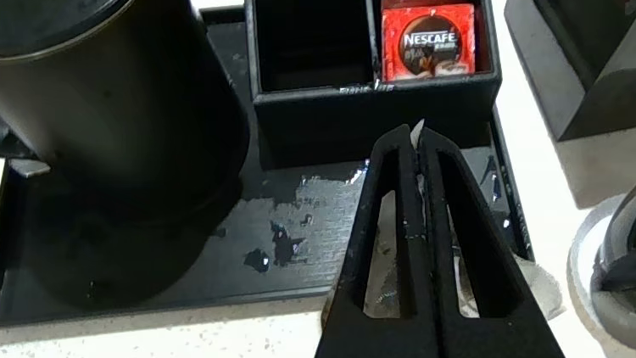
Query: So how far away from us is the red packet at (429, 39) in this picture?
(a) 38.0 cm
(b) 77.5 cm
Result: a
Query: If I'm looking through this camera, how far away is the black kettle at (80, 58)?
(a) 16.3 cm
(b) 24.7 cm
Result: b
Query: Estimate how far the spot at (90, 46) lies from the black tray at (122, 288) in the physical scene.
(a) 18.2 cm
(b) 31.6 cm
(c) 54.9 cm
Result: a
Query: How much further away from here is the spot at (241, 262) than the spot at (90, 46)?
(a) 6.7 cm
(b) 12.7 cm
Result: b
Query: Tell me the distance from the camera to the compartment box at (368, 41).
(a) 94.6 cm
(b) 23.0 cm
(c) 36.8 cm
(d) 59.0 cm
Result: c
